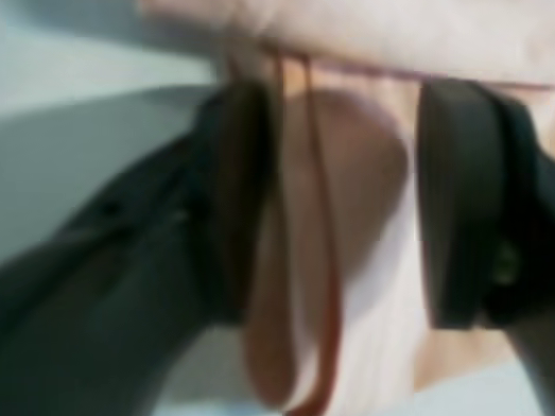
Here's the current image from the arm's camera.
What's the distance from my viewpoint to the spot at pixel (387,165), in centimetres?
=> From where the picture was taken, the spot at pixel (387,165) is about 11.2 centimetres away.
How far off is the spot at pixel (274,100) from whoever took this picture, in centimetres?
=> From where the picture was taken, the spot at pixel (274,100) is about 10.7 centimetres away.
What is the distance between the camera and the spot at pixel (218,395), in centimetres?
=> The z-distance from the camera to the spot at pixel (218,395) is 12.7 centimetres.
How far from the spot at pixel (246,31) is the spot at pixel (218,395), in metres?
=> Taking depth into account, the spot at pixel (218,395) and the spot at pixel (246,31) are 0.074 metres apart.
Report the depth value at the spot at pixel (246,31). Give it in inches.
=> From the lens, the spot at pixel (246,31) is about 4.1 inches away.
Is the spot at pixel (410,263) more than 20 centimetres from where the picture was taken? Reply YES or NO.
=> NO
